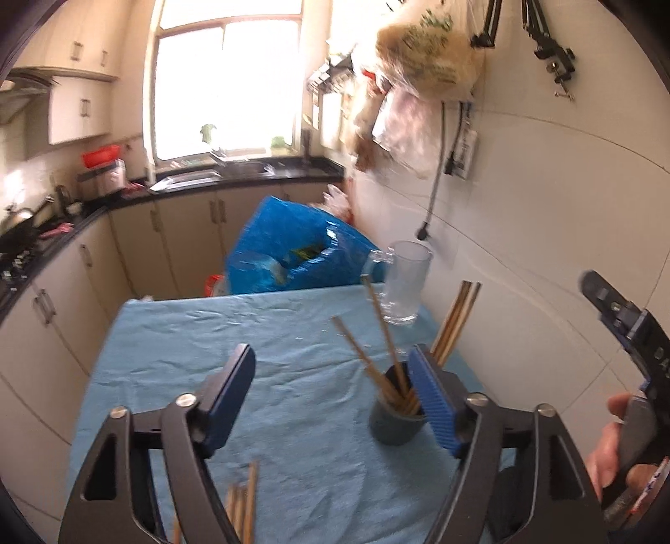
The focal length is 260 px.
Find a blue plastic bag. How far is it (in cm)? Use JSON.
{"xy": [266, 259], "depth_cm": 76.1}
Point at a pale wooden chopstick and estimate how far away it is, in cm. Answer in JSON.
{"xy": [401, 376], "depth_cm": 28.8}
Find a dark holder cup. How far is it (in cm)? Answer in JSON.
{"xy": [392, 427], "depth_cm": 26.0}
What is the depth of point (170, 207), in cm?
118.0
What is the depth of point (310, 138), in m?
1.602
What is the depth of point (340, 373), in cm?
39.5
